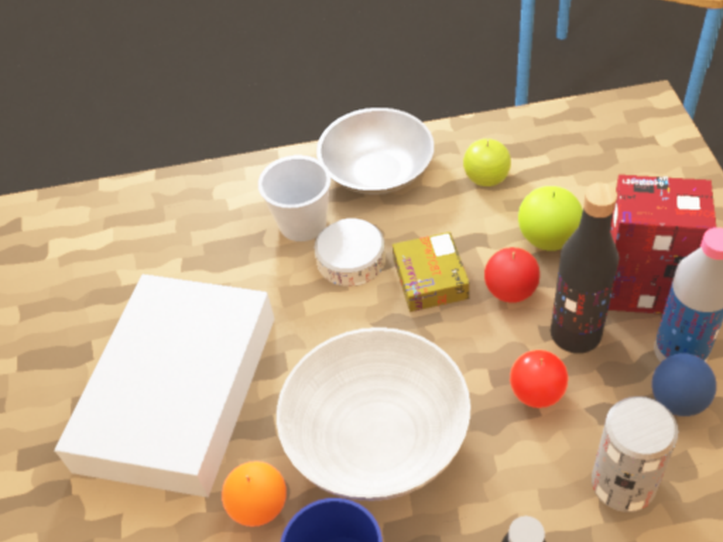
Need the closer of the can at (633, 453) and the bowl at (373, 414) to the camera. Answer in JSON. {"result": "can"}
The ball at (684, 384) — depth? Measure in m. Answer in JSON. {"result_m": 0.900}
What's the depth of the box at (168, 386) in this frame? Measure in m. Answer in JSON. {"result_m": 0.966}
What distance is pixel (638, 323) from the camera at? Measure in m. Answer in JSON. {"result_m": 1.025}
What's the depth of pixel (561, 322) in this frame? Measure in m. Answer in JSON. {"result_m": 0.980}
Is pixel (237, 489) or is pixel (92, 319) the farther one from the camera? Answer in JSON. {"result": "pixel (92, 319)"}
